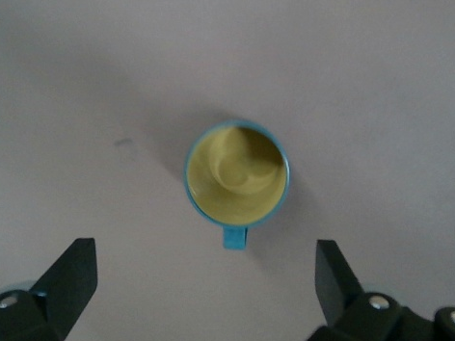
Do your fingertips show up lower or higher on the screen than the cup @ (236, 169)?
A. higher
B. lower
B.
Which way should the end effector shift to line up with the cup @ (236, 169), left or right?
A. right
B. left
A.
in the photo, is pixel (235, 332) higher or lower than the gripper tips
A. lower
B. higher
A.
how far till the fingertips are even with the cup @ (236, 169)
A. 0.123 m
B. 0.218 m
B.
